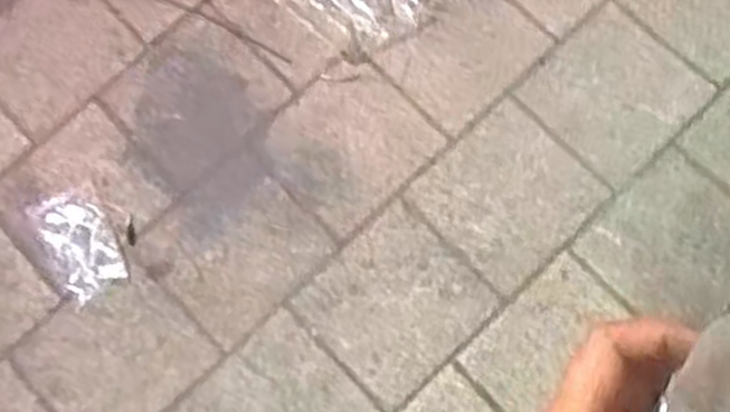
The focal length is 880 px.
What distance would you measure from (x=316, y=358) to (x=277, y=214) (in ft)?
0.77

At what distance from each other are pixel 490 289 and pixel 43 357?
699 millimetres

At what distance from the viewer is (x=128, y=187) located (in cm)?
153.6

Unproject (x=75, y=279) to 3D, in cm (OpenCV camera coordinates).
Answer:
(-45.5, 11.5, 145.8)

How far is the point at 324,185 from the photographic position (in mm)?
1425

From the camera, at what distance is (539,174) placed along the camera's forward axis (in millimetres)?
1379

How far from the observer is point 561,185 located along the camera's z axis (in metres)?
1.38

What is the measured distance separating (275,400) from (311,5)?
0.65 m

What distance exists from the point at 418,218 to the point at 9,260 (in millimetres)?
658

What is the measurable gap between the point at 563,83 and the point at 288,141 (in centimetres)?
46.1

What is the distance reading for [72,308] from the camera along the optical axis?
145.3 cm

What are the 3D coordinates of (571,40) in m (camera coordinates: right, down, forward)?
(0.348, -0.278, 1.450)

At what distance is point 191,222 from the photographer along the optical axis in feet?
4.72

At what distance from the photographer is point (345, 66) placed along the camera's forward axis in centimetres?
147.1

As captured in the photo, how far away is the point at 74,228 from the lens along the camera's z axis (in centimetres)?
146.9

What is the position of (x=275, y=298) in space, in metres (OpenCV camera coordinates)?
(-0.136, 0.141, 1.384)

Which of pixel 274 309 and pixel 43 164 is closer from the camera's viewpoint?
pixel 274 309

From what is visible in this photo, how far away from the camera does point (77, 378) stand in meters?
1.38

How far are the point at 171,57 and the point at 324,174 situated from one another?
35.3cm

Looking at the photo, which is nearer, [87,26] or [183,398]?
[183,398]
